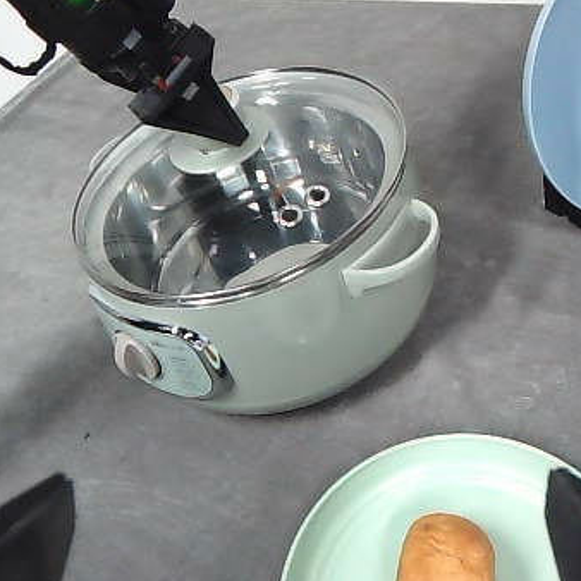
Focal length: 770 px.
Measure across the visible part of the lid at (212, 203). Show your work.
Actual span: about 23.4 cm
Opposite edges: (85, 266), (398, 112)
Apparent span = sqrt((398 - 85)^2 + (266 - 112)^2) = 349 px
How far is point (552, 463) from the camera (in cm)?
45.2
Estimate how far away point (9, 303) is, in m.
0.729
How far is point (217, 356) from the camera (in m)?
0.486
